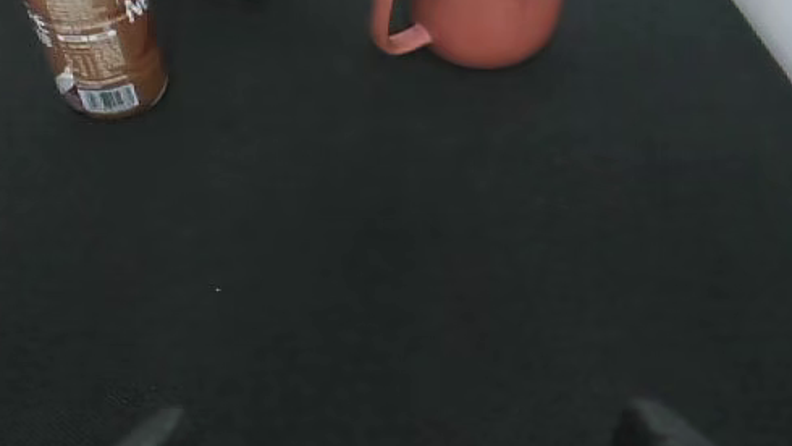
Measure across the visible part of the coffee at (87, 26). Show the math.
Real size ≈ 5.3 cm
Opposite edges: (39, 37), (150, 12)
Size in the image = √((150 - 39)² + (37 - 12)²) = 114 px
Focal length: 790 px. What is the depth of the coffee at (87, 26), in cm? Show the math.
Distance from the camera = focal length · real size / size in the image = 790 · 5.3 / 114 = 36.7 cm
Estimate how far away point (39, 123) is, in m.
0.41
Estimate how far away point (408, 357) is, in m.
0.34
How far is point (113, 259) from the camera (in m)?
0.36
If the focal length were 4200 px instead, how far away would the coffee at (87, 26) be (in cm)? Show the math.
Distance from the camera = focal length · real size / size in the image = 4200 · 5.3 / 114 = 195.3 cm
